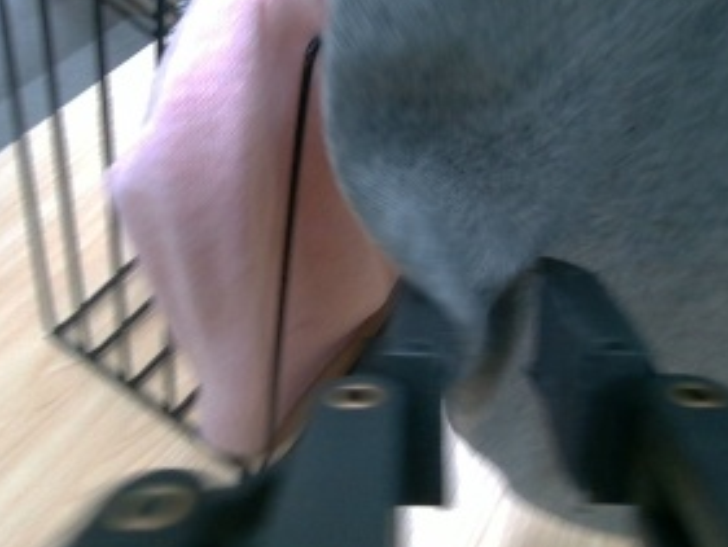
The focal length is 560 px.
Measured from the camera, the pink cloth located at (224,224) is 16.9 centimeters away.
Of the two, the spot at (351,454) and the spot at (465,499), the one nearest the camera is the spot at (351,454).
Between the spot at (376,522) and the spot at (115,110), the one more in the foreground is the spot at (376,522).
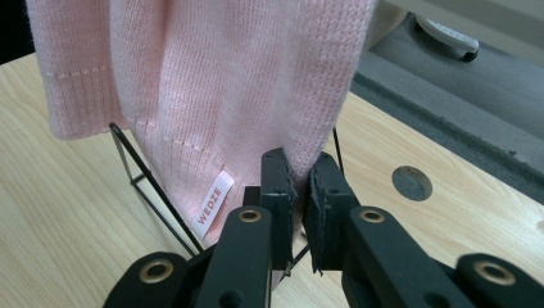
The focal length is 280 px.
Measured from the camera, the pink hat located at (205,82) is 15.0 centimeters away.
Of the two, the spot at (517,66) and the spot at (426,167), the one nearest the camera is the spot at (426,167).
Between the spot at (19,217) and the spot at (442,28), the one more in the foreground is the spot at (19,217).
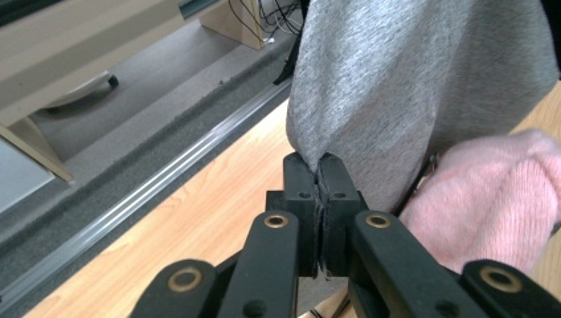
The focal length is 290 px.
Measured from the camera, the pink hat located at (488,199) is 13.8 centimeters away.
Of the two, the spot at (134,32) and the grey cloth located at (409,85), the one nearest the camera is the grey cloth located at (409,85).
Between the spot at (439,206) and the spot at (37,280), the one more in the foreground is the spot at (439,206).
